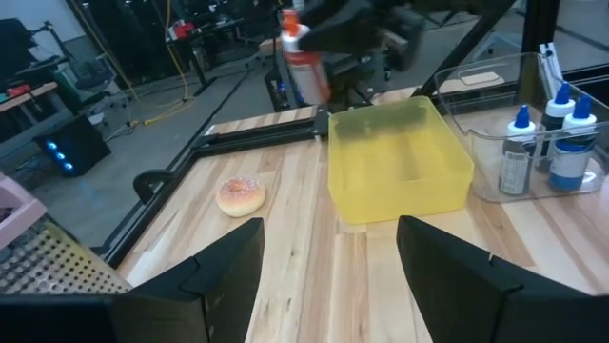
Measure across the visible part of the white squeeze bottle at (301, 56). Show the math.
Actual size ≈ 3.0 cm
Opposite edges: (288, 62), (314, 52)
Size in pixels = sqrt((314 - 288)^2 + (62 - 52)^2) = 28 px
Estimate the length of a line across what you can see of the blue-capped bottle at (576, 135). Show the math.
Actual size ≈ 11.9 cm
Opposite edges: (561, 191), (587, 96)
Size in pixels = sqrt((587 - 561)^2 + (191 - 96)^2) = 98 px
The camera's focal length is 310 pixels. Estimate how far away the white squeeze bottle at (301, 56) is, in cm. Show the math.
Depth = focal length * actual size / size in pixels = 310 * 3.0 / 28 = 33.2 cm
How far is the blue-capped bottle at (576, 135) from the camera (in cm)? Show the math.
Depth = focal length * actual size / size in pixels = 310 * 11.9 / 98 = 37.6 cm
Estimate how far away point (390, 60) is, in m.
0.319
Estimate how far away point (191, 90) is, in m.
4.555
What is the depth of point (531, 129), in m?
0.358
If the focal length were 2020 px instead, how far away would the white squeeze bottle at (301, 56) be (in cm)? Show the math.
Depth = focal length * actual size / size in pixels = 2020 * 3.0 / 28 = 216.4 cm
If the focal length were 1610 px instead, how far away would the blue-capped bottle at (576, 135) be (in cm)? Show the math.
Depth = focal length * actual size / size in pixels = 1610 * 11.9 / 98 = 195.5 cm
